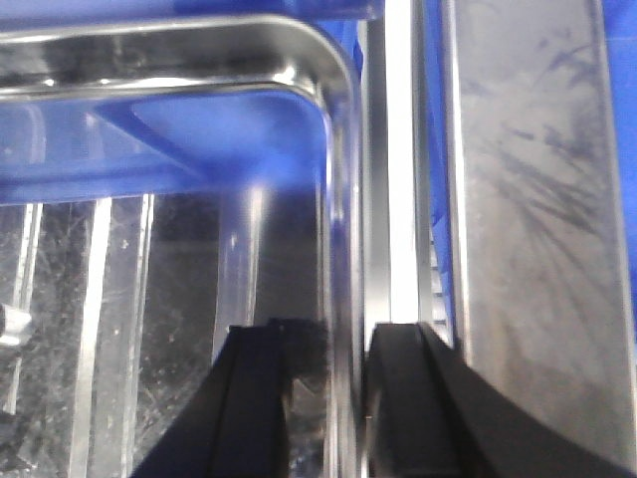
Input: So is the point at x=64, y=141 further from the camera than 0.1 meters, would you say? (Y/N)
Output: Y
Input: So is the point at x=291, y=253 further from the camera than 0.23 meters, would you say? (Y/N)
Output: N
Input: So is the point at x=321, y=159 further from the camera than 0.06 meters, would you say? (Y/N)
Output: Y
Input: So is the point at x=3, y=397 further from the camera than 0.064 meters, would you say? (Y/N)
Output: Y
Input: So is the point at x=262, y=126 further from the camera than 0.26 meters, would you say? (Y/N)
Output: N
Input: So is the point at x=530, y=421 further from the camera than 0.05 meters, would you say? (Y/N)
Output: Y
